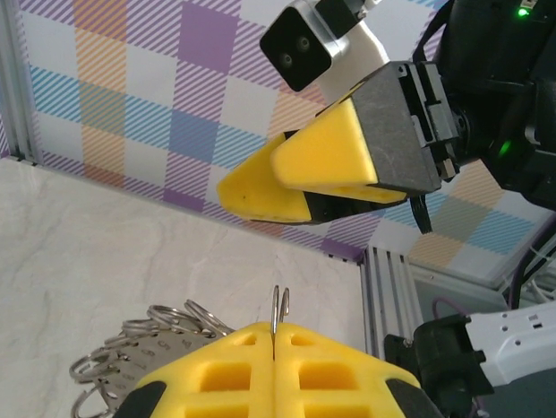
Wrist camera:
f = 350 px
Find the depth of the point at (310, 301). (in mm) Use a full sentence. Measured from the camera, the point at (310, 301) is 579 mm away.
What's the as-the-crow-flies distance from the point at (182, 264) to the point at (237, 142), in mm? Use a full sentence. Going straight from the point at (182, 264) to the point at (237, 142) covers 242 mm.
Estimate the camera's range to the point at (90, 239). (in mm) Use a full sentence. The depth of the point at (90, 239) is 554 mm.
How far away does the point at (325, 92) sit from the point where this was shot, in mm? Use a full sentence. The distance between the camera and the point at (325, 92) comes out to 231 mm.
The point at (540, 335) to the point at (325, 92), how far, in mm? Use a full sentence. The vector from the point at (540, 335) to the point at (325, 92) has a length of 333 mm.
